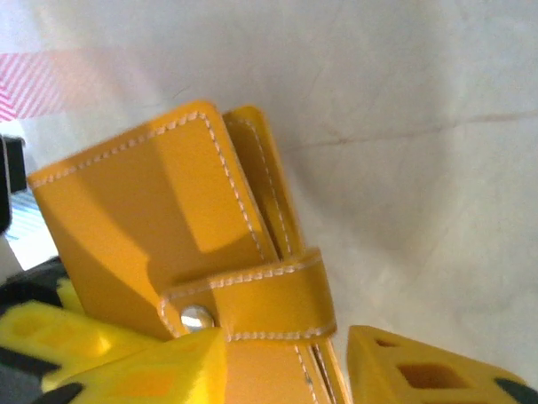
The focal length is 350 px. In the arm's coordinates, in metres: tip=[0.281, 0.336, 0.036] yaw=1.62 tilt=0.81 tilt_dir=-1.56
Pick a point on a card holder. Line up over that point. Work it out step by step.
Card holder: at (151, 222)
Spot straight below the gripper: (285, 345)
Offset right in the picture ~ -0.035 m
Offset up in the picture ~ 0.030 m
Picture right, in the arm's axes = (cos(yaw), sin(yaw)) = (cos(1.62), sin(1.62)) = (-0.049, 0.999)
Picture up, in the arm's axes = (-sin(yaw), cos(yaw)) = (-0.999, -0.049)
Move = offset right * picture right + offset up * picture up = -0.035 * (-0.049, 0.999) + 0.030 * (-0.999, -0.049) = (-0.028, -0.036) m
Goal = tip + move = (0.281, 0.336) + (-0.028, -0.036) = (0.253, 0.300) m
Distance to move = sqrt((-0.028)**2 + (-0.036)**2) = 0.046 m
Lined up before moving (within 0.02 m)? 0.046 >= 0.02, so no
